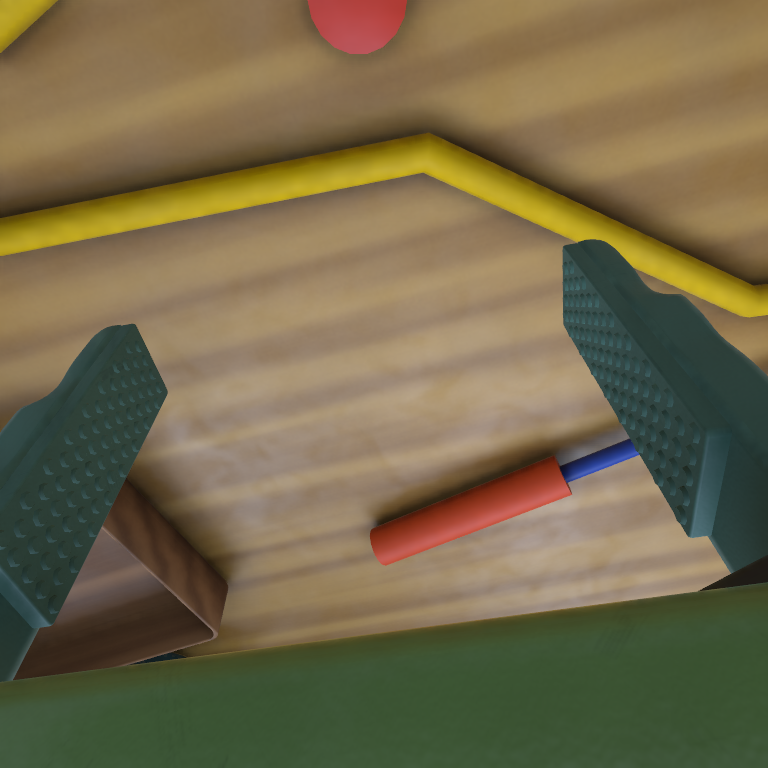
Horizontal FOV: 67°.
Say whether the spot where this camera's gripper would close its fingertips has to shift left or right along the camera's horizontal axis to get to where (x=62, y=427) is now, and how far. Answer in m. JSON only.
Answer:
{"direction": "left", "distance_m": 0.053}

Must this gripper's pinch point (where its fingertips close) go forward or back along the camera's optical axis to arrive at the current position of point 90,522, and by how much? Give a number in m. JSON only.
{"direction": "back", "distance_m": 0.032}

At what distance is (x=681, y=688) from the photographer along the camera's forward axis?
4.0cm

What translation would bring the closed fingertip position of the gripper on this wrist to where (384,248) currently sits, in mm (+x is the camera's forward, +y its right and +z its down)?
(160, 8, -57)

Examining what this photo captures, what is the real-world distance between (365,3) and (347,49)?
0.02 m

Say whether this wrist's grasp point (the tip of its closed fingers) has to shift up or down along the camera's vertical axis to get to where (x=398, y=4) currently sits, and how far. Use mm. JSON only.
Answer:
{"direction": "up", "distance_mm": 137}

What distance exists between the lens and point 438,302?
324 mm

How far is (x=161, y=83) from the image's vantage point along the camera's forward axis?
25.8 centimetres

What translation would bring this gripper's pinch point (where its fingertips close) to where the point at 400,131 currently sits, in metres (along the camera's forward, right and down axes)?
(0.127, 0.016, -0.104)

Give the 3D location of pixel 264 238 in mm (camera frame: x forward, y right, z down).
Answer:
(300, -62, -76)

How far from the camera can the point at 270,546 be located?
437mm

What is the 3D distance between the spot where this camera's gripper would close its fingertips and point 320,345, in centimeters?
19.5

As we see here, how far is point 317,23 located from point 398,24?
0.03 meters

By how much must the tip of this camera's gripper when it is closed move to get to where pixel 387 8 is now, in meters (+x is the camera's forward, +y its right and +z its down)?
(0.085, 0.010, -0.135)

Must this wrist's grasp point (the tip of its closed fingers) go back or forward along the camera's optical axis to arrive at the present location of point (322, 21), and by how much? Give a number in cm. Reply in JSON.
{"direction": "forward", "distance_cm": 8.8}

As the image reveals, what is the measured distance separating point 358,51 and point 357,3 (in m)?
0.02

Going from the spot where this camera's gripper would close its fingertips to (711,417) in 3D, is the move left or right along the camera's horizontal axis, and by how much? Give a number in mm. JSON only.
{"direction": "right", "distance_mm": 53}

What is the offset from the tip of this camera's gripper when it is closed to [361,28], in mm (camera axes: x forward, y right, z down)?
(89, -1, -129)

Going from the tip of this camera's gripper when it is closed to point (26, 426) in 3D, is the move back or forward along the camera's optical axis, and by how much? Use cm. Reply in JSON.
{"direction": "back", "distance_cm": 3.6}

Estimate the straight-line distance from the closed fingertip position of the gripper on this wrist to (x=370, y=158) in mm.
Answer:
148
